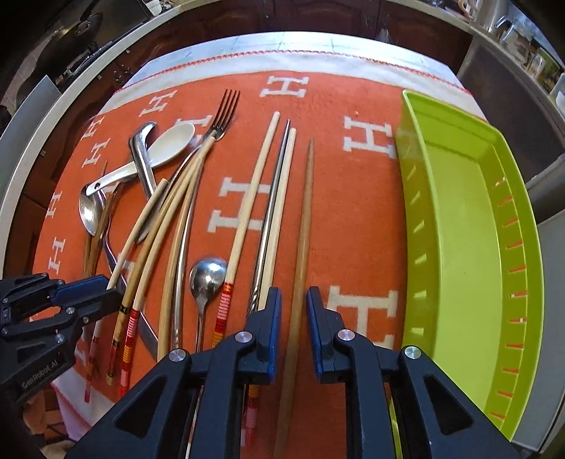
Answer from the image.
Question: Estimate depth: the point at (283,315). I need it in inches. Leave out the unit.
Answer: 4.9

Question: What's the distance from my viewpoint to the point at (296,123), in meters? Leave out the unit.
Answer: 0.168

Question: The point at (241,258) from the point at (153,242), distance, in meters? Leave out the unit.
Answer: 0.073

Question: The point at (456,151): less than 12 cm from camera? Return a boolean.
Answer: false

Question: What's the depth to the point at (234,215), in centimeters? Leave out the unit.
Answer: 14.5

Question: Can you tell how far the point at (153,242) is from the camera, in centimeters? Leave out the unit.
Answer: 13.9

